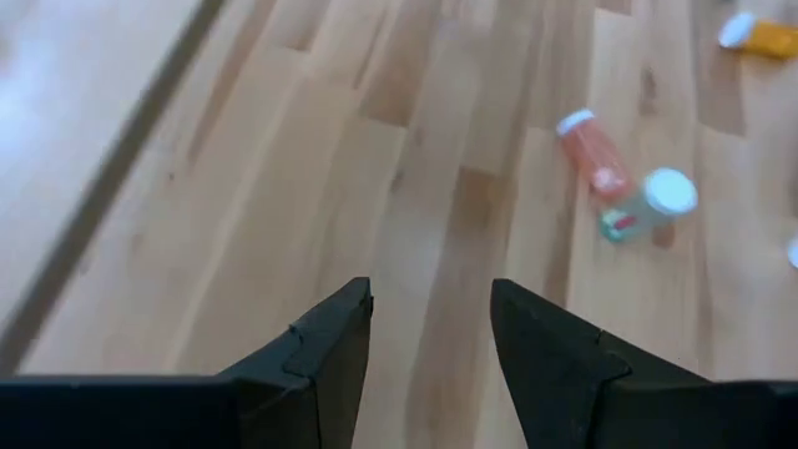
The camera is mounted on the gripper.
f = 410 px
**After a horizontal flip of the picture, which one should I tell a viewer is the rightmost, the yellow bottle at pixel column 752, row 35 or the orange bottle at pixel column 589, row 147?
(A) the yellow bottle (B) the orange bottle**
(B) the orange bottle

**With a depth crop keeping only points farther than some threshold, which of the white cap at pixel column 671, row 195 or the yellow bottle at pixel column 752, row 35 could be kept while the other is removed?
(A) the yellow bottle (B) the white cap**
(A) the yellow bottle

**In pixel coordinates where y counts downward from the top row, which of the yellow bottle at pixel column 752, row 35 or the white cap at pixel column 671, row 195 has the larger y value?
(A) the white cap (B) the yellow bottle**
(A) the white cap

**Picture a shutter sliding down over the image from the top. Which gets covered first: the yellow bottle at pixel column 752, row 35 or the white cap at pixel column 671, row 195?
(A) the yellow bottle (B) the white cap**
(A) the yellow bottle

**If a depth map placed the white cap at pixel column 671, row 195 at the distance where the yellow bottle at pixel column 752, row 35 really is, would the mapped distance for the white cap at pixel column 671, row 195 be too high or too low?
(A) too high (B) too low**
(A) too high

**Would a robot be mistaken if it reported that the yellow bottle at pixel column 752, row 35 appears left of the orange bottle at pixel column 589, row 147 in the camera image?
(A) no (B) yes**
(B) yes

